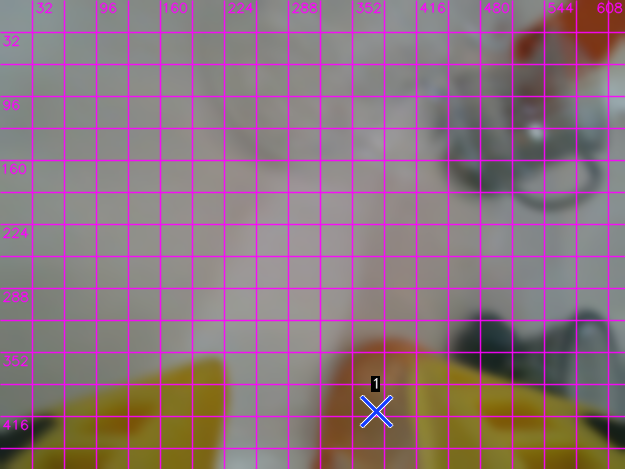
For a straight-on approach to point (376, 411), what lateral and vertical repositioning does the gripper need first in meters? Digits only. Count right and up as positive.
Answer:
[0.037, -0.131]
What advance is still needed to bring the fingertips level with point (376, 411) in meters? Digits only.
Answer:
0.097
